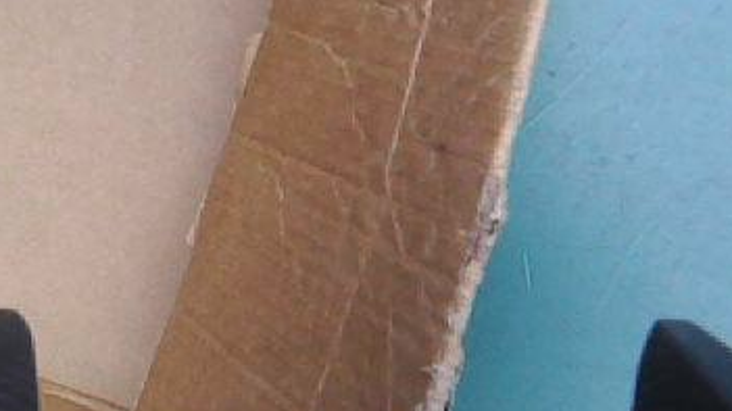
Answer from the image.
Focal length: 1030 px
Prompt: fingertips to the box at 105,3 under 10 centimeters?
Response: Nope.

